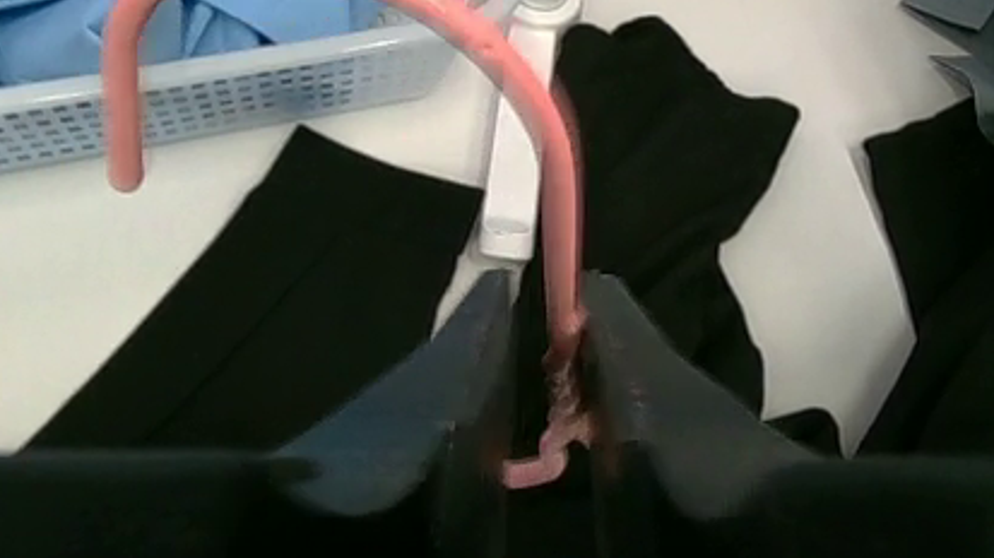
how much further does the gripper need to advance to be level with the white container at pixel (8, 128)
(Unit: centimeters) approx. 22.1 centimeters
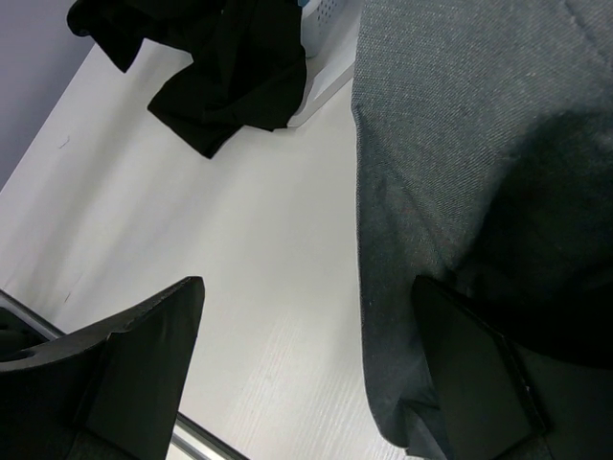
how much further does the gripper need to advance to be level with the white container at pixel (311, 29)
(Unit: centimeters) approx. 42.6 centimeters
